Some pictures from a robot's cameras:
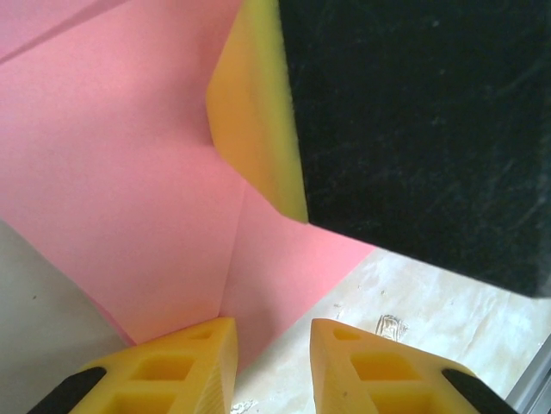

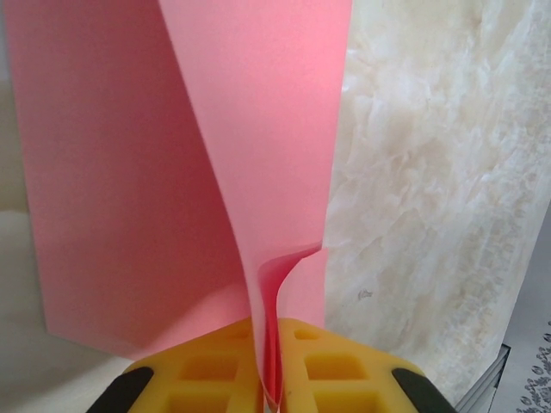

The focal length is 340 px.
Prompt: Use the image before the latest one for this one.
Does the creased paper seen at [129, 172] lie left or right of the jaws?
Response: left

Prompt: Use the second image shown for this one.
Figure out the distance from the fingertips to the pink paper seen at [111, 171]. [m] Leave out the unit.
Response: 0.059

